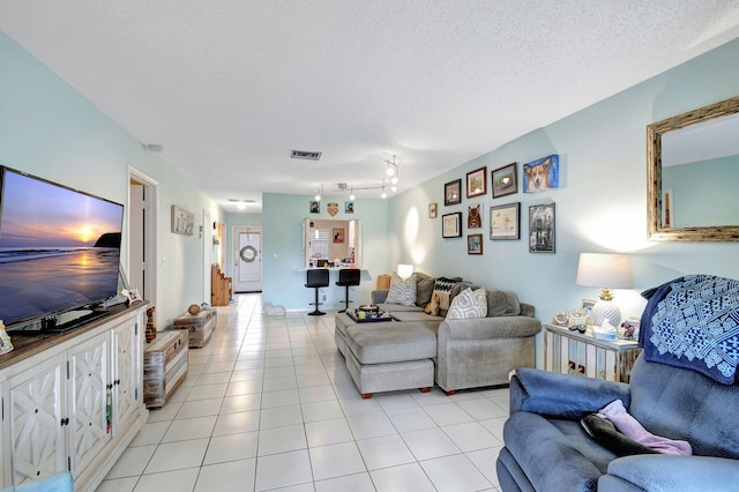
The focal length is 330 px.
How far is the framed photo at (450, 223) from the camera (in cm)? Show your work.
Opposite edges: (452, 212), (452, 238)
Real size ≈ 36.5 cm
Apparent size = 238 - 212 = 26 px
Distance = focal length × real size / apparent size = 330 × 36.5 / 26 = 463.3 cm
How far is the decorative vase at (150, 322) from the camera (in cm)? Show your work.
Opposite edges: (151, 306), (151, 342)
Real size ≈ 34.5 cm
Apparent size = 342 - 306 = 36 px
Distance = focal length × real size / apparent size = 330 × 34.5 / 36 = 316.2 cm
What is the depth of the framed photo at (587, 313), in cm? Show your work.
Opposite edges: (589, 298), (586, 324)
Real size ≈ 20.2 cm
Apparent size = √((589 - 586)² + (324 - 298)²) = 26 px
Distance = focal length × real size / apparent size = 330 × 20.2 / 26 = 256.4 cm
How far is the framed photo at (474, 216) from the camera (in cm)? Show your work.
Opposite edges: (475, 204), (475, 228)
Real size ≈ 30.9 cm
Apparent size = 228 - 204 = 24 px
Distance = focal length × real size / apparent size = 330 × 30.9 / 24 = 424.9 cm
